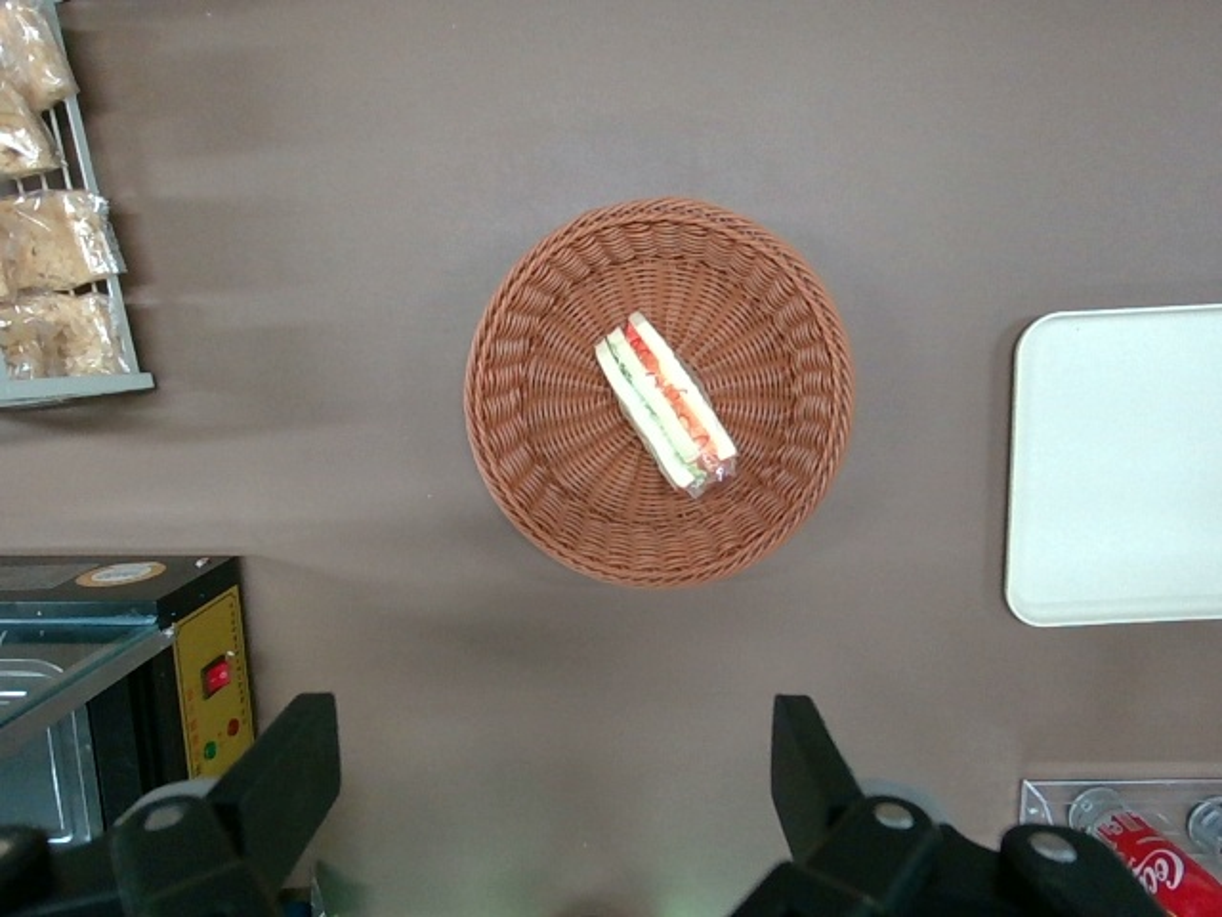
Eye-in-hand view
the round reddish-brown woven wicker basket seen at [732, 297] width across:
0.288 m
